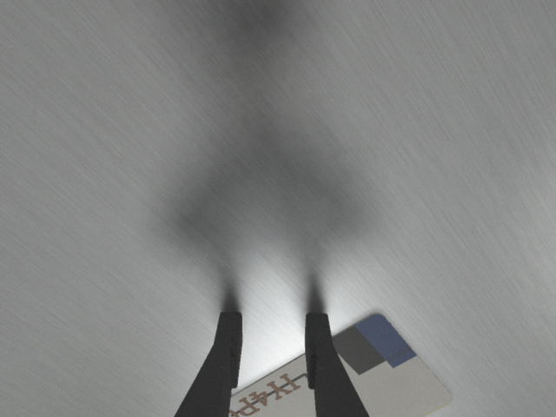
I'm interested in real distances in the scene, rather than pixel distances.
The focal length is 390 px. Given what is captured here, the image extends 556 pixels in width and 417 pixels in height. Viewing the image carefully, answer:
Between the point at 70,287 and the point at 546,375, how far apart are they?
166mm

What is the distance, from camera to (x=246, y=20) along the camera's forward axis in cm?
9.0

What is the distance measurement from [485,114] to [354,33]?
0.131 ft

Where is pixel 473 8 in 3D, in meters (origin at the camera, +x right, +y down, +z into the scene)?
(0.045, -0.046, 0.090)

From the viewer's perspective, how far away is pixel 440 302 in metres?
0.13

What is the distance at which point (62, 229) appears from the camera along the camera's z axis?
113 millimetres

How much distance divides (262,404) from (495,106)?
12.4cm

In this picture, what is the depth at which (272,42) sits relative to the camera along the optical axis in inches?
3.64

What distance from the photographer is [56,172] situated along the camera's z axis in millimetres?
105

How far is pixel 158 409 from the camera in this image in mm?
145

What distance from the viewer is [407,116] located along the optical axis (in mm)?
100

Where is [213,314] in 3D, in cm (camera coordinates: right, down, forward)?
(-2.1, 3.4, 12.7)

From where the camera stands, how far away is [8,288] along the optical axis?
0.397ft

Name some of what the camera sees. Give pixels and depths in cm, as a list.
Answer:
- card [370, 370]: 13.7 cm
